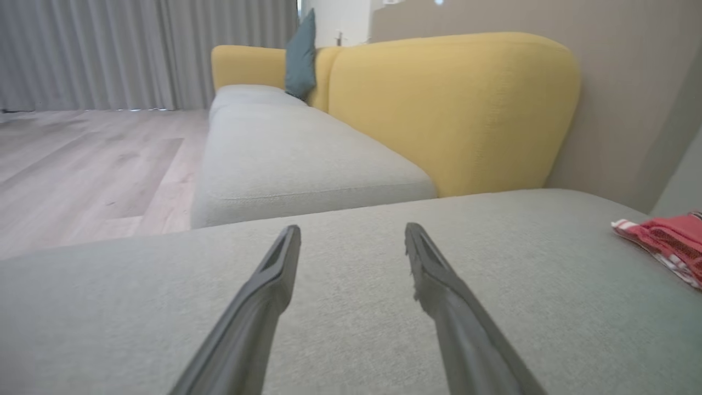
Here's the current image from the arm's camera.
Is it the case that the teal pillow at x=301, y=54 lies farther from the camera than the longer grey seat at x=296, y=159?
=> yes
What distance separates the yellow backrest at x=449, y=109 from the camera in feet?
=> The yellow backrest at x=449, y=109 sits 2.2 feet from the camera.
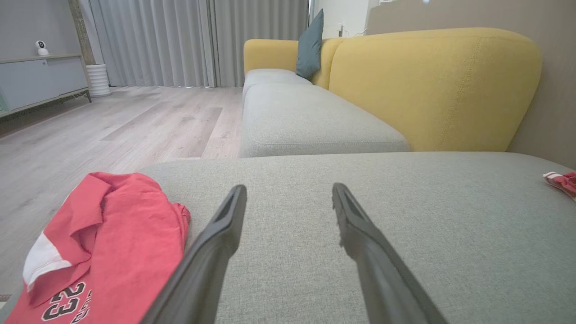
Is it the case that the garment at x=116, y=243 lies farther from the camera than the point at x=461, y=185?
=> no
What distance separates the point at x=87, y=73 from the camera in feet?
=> The point at x=87, y=73 sits 8.0 feet from the camera.
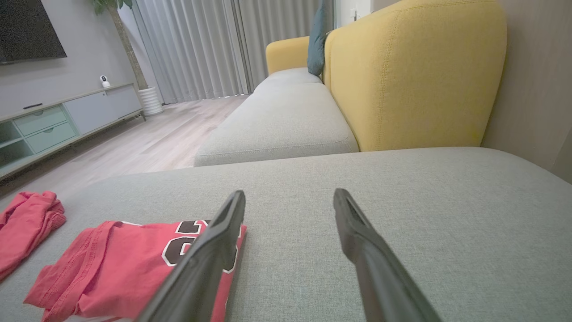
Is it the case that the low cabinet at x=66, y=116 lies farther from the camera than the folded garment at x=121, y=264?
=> yes
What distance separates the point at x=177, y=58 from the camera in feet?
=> The point at x=177, y=58 sits 11.7 feet from the camera.
